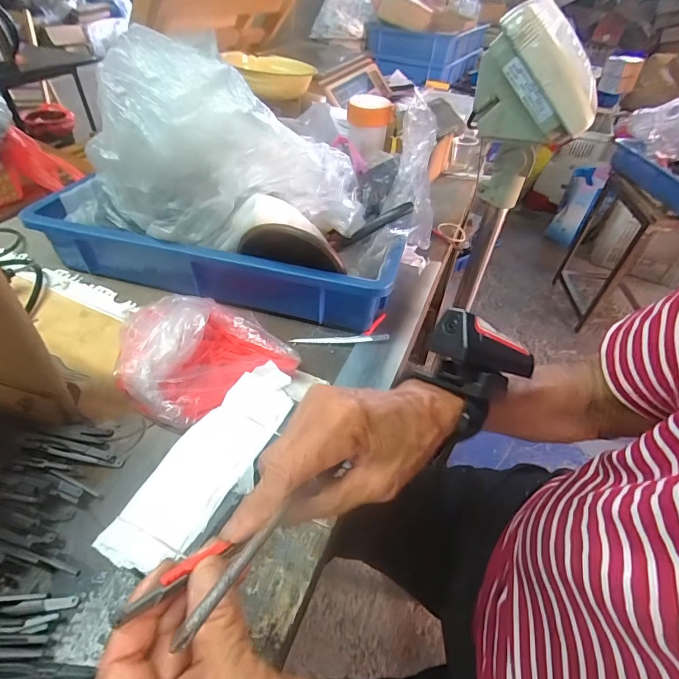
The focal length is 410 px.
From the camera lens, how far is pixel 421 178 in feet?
1.64

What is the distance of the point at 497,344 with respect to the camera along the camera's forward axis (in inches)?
9.63

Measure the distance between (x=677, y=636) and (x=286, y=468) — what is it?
189 mm

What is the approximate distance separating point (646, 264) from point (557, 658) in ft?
6.07

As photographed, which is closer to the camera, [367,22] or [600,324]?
[367,22]

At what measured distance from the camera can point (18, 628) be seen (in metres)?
0.24

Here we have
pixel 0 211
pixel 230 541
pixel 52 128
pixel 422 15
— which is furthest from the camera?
pixel 52 128

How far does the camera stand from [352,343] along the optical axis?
43.9cm

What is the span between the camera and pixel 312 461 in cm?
19.4

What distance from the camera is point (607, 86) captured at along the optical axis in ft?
6.86

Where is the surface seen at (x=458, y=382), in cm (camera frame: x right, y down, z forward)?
(7.2, 2.6, 24.7)

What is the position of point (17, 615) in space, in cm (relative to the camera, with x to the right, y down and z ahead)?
(-19.9, 17.0, 25.1)

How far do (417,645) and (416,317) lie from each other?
2.190 ft

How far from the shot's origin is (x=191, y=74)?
0.35 meters

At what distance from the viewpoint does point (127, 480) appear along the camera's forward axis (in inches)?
12.71

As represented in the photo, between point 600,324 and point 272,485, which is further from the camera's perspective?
point 600,324

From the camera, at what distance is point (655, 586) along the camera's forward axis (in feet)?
0.65

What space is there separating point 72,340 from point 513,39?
57.2 centimetres

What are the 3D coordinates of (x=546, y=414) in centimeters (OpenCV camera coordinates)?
(15.5, 5.6, 30.4)

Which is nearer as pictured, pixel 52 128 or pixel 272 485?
pixel 272 485

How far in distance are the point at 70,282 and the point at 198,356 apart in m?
0.22

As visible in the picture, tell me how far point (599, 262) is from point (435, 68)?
1048 mm

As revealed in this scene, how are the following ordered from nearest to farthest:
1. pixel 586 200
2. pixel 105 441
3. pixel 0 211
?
pixel 105 441 < pixel 0 211 < pixel 586 200
